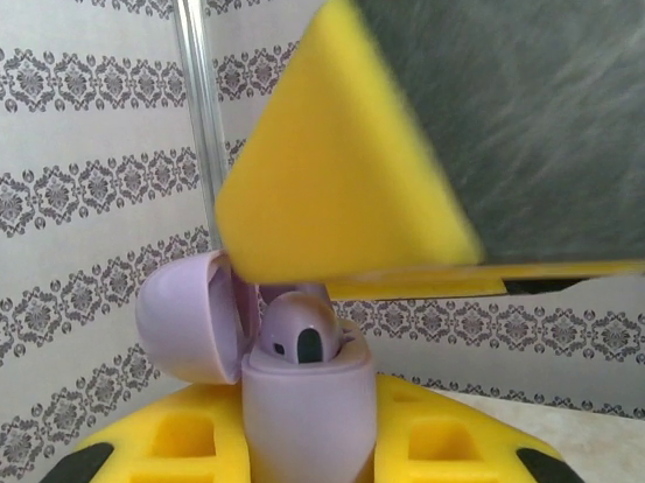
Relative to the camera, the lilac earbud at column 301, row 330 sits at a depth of 3 inches.
